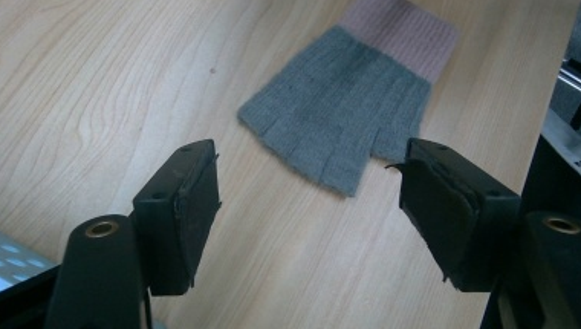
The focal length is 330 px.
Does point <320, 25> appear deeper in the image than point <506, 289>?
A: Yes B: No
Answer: A: Yes
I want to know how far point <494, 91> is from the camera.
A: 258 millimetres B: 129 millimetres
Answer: A: 258 millimetres
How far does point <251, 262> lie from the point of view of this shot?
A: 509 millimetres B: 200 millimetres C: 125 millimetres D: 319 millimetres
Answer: B: 200 millimetres
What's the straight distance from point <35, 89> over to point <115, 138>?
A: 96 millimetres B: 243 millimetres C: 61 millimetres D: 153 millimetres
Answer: C: 61 millimetres
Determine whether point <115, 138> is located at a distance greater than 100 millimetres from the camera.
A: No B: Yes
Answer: B: Yes
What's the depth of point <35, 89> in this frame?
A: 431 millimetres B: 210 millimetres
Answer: B: 210 millimetres
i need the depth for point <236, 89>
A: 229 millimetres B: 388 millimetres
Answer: A: 229 millimetres
